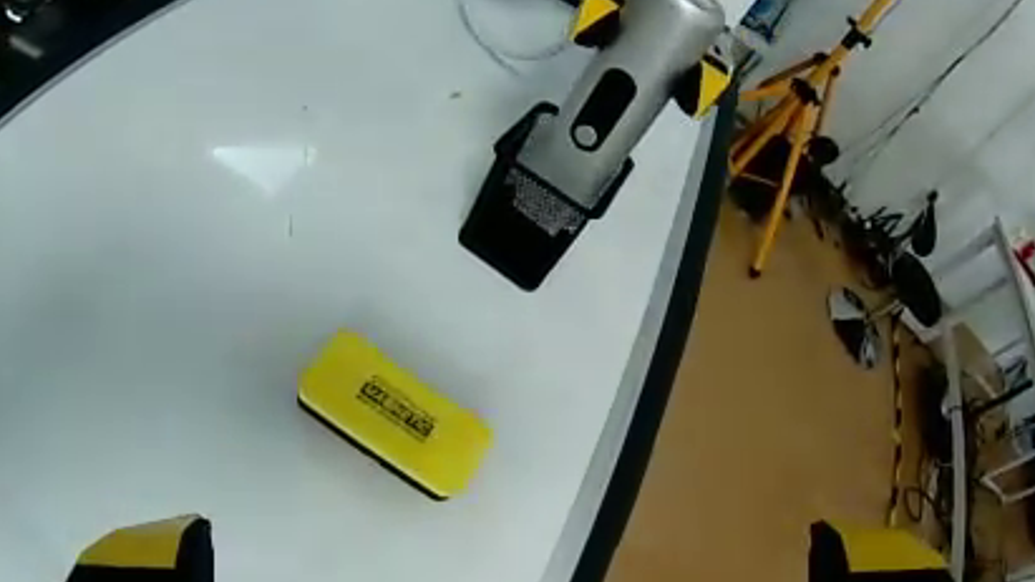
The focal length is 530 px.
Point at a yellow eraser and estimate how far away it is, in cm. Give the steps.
Location: (429, 439)
Opposite edges: (316, 363), (474, 471)
Apparent span = √((474 − 316)² + (471 − 363)²) = 191 px
True span ≈ 10.6 cm
Depth = focal length × true span / apparent span = 530 × 10.6 / 191 = 29.4 cm
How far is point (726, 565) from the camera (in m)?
1.17
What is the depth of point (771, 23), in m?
1.76
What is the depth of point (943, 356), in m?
2.04
